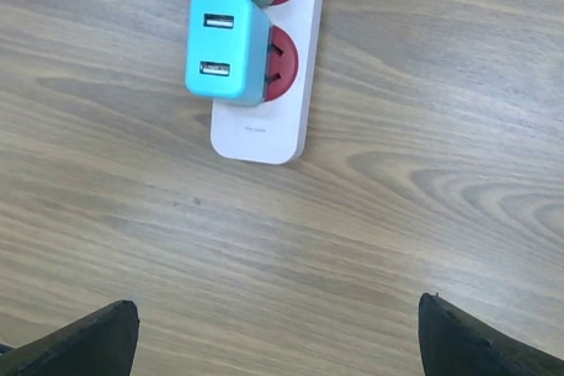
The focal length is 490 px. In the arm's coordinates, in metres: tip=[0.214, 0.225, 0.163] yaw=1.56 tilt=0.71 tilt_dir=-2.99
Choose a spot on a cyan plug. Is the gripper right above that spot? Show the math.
Cyan plug: at (229, 27)
Where the gripper would land: (317, 239)
Gap right in the image ≈ -0.027 m
Gap up in the image ≈ 0.099 m
Image right, in the arm's axes = (cos(yaw), sin(yaw)) = (cos(1.56), sin(1.56)) = (0.011, 1.000)
Image up, in the arm's axes = (-sin(yaw), cos(yaw)) = (-1.000, 0.011)
Move = gap right * image right + gap up * image up = -0.027 * (0.011, 1.000) + 0.099 * (-1.000, 0.011) = (-0.099, -0.026) m
Goal = tip + move = (0.214, 0.225) + (-0.099, -0.026) = (0.115, 0.199) m
Length of the move = sqrt((-0.099)^2 + (-0.026)^2) = 0.102 m
Lined up (within 0.02 m)? 0.102 >= 0.02, so no
